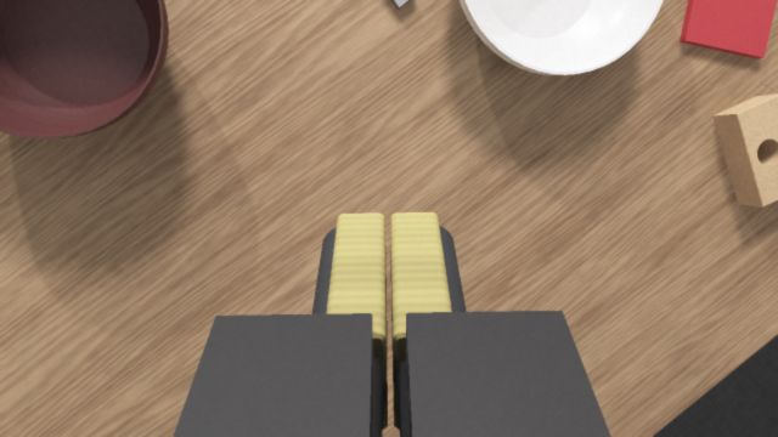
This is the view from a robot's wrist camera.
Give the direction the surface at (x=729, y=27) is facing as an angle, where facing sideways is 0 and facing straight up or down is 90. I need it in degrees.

90 degrees.

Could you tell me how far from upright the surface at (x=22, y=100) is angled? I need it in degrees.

36 degrees.

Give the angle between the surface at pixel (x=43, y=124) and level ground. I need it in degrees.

66 degrees.

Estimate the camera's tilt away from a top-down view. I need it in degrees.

11 degrees.

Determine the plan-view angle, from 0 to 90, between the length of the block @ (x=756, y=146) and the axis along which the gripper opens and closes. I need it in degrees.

68 degrees.

